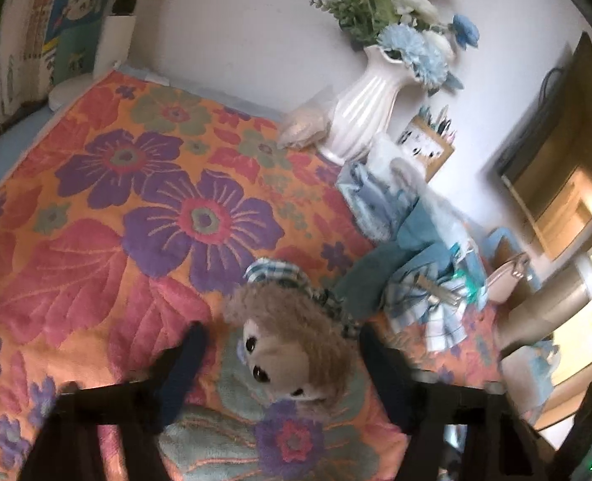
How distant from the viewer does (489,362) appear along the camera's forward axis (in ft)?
0.760

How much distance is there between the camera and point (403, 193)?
0.244 meters

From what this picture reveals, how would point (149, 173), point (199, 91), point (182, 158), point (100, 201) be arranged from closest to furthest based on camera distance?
point (100, 201) → point (149, 173) → point (182, 158) → point (199, 91)

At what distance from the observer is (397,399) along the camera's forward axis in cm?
7.0

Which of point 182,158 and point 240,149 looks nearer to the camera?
point 182,158

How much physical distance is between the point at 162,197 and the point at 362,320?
16.8 centimetres

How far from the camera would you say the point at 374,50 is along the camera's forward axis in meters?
0.239

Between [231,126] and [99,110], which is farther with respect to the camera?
[231,126]

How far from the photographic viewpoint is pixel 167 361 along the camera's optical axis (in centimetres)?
7.5

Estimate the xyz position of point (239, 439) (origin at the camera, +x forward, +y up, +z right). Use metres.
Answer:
(0.091, -0.092, -0.025)

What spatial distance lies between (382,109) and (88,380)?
1.216 ft

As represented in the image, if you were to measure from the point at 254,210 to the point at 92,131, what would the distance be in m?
0.176

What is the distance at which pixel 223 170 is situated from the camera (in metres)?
0.215

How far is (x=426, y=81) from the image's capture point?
249 millimetres

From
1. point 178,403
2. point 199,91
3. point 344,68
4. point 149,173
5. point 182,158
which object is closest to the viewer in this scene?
point 178,403

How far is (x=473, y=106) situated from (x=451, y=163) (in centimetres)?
15.0

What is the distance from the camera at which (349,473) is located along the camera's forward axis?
97 mm

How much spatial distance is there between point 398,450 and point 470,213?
715 millimetres

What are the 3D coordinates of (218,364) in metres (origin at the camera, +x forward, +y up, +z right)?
(0.113, -0.061, -0.038)

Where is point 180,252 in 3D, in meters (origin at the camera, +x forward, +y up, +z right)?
(0.144, -0.006, -0.069)

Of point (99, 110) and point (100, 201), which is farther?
point (99, 110)

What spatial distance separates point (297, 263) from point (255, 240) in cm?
3.4

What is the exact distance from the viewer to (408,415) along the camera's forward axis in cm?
6.1
